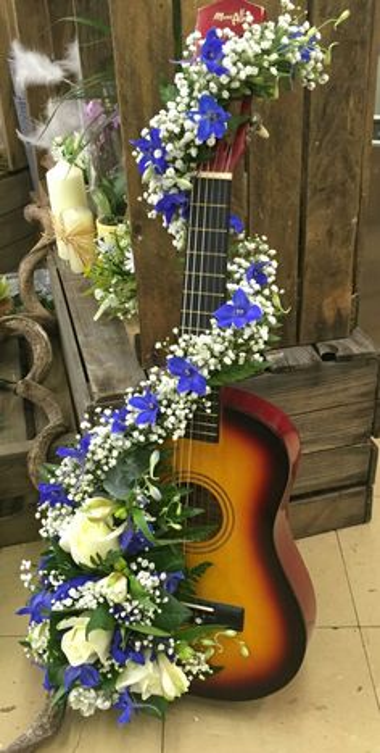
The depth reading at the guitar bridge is 140 cm.
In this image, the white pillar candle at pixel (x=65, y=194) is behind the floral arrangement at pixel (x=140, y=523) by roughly 43 cm.
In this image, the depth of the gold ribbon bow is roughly 175 cm.
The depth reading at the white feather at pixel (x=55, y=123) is 185 cm.
